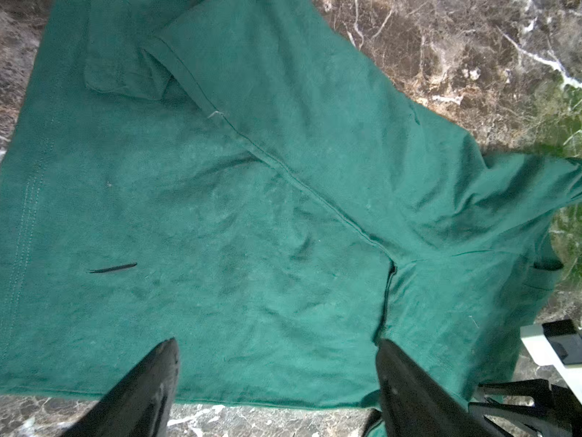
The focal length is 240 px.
Robot: what's my move to the cloth near column 220, row 152 in my own frame, on all axes?
=> Left: 43 mm; up: 36 mm; forward: 145 mm.
